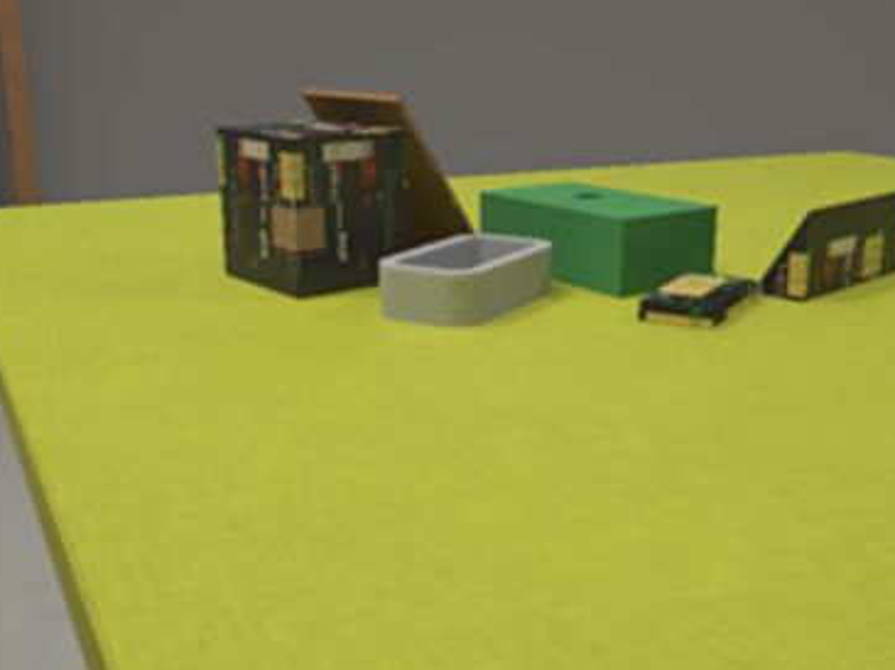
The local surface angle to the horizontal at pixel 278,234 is 90 deg.
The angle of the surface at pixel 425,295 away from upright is 0 deg.
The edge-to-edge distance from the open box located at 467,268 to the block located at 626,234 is 0.016 m.
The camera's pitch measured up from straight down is 75 deg.
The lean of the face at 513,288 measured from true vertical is 0 deg.
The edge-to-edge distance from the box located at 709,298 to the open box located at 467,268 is 0.065 m.
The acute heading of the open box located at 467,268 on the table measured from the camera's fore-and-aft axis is 32 deg.
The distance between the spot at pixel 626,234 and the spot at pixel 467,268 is 0.096 m.
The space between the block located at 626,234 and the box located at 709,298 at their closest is 0.009 m.
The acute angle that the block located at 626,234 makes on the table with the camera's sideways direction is 56 deg.
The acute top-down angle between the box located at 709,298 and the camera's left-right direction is 59 deg.
